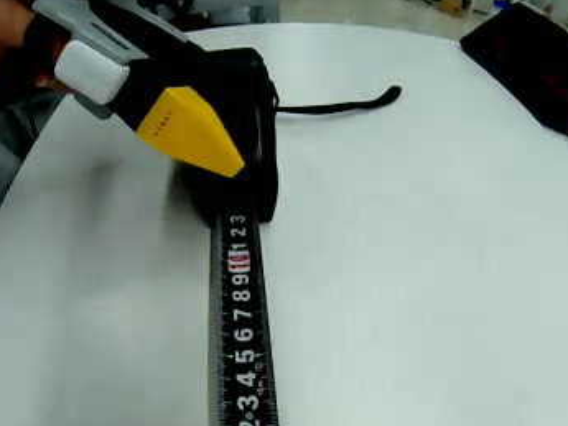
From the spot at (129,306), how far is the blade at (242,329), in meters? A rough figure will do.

About 0.08 m.

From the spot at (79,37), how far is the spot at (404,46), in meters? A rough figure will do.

About 0.42 m.

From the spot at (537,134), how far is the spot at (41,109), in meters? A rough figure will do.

About 1.53 m.

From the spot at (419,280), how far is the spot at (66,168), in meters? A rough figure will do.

About 0.27 m.

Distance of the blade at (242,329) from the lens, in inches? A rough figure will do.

About 5 in.

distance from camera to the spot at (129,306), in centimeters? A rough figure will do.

About 17 cm.

